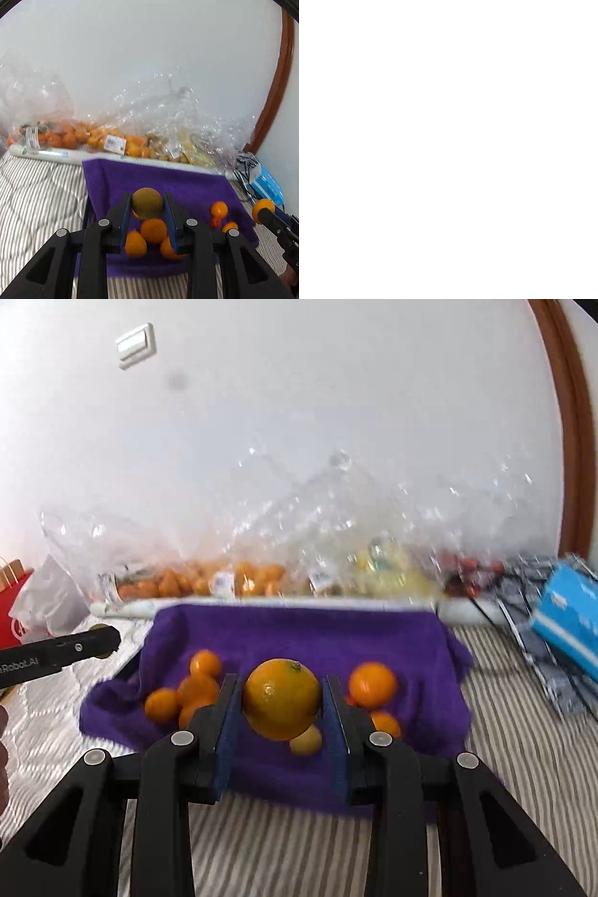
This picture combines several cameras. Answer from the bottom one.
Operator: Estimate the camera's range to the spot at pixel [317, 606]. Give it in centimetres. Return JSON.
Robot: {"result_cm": 34.4}
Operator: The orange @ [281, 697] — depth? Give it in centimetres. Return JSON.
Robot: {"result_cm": 10.5}
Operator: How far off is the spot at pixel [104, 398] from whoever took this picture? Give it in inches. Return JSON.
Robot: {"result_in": 15.9}
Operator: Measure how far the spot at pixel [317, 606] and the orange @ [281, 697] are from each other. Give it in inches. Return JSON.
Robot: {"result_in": 9.5}
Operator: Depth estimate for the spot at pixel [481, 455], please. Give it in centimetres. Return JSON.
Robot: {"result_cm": 38.0}
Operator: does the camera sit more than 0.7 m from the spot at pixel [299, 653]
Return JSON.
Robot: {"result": false}
